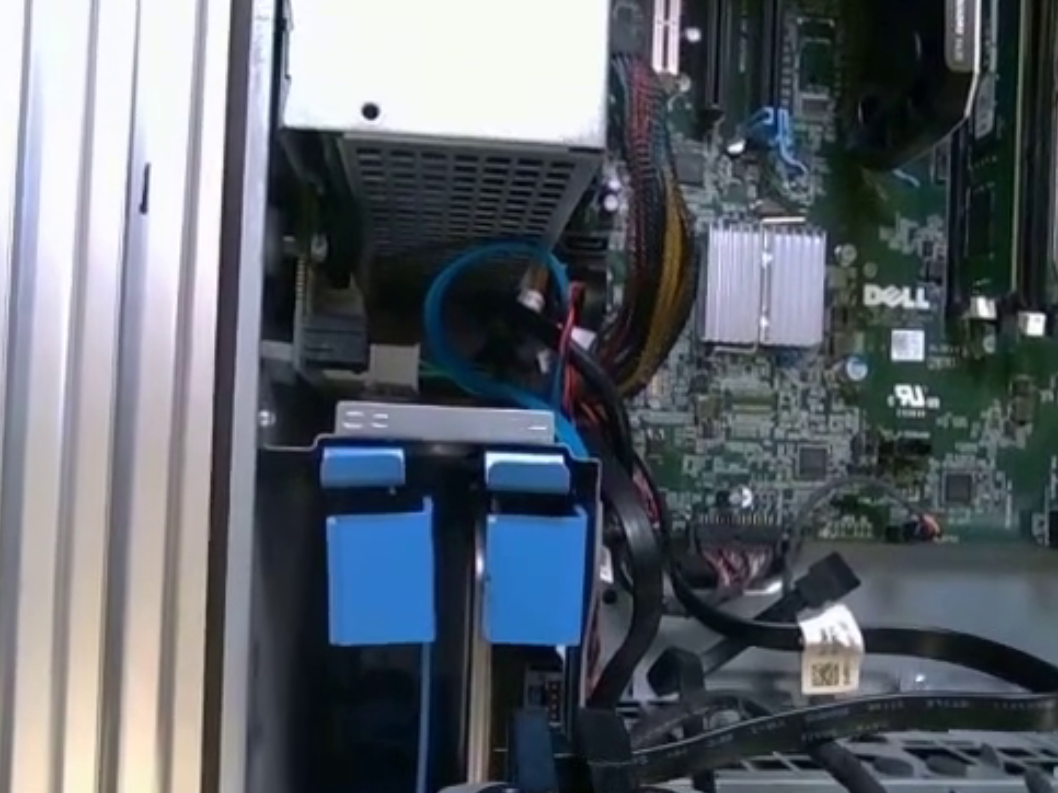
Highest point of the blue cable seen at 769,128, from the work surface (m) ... 0.031
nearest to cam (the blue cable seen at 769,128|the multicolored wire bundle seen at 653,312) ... multicolored wire bundle
